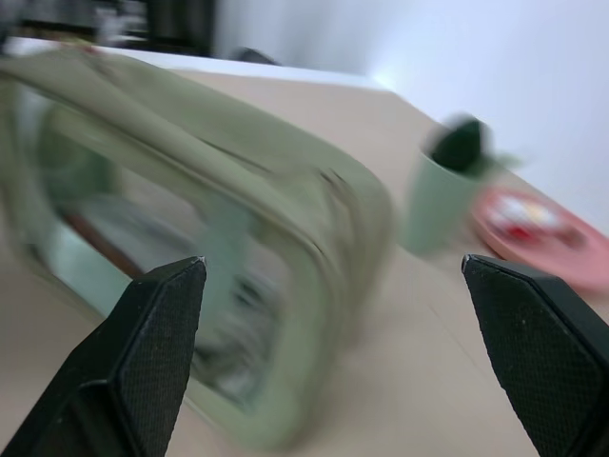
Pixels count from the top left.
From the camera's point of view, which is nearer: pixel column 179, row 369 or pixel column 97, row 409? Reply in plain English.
Should be pixel column 97, row 409.
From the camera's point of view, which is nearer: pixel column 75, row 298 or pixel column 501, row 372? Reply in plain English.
Should be pixel column 501, row 372.
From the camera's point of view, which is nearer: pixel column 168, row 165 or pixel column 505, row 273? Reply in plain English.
Should be pixel column 505, row 273.
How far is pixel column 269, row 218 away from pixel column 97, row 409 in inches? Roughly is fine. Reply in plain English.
Straight line: 4 inches.
